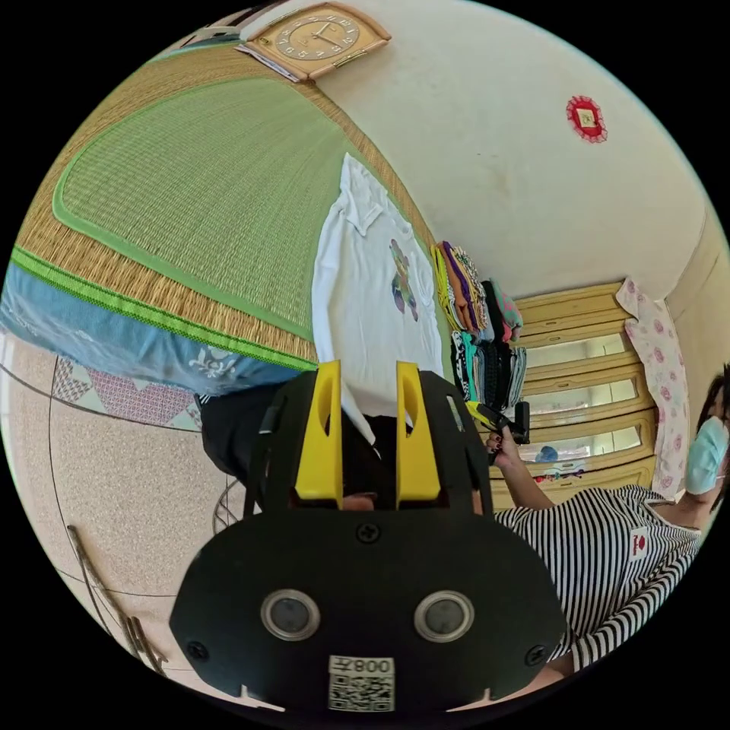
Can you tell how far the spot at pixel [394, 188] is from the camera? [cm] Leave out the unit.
69.8
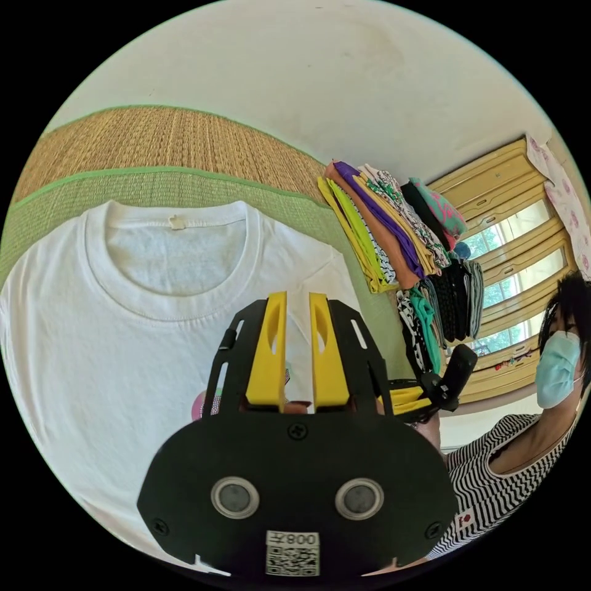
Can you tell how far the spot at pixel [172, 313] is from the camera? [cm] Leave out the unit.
13.8
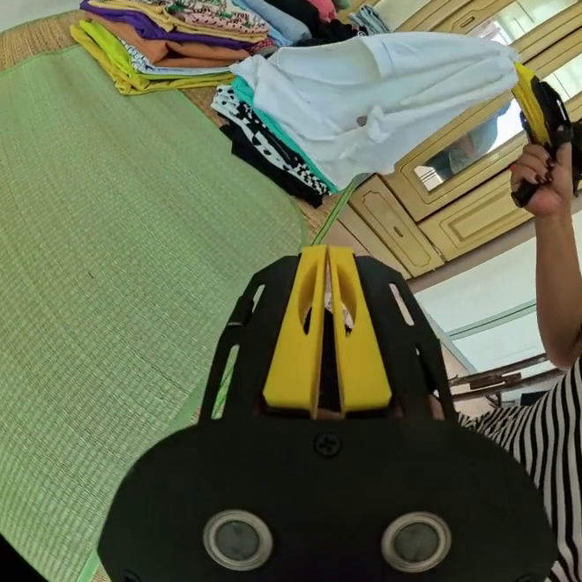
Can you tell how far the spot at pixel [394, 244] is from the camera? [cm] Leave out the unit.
146.2
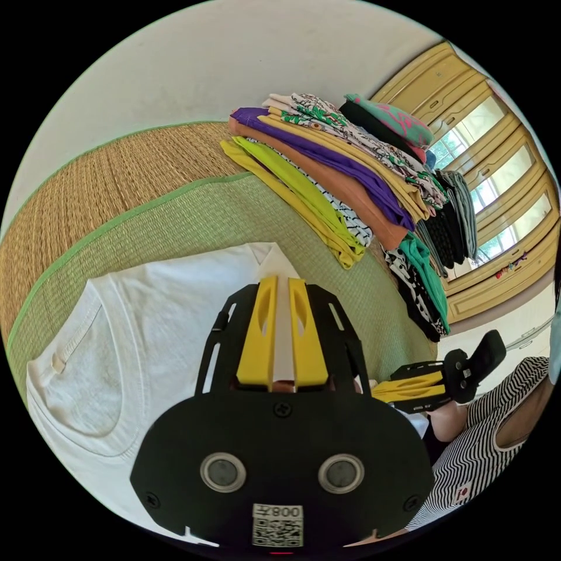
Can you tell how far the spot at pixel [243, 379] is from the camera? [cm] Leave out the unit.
6.1
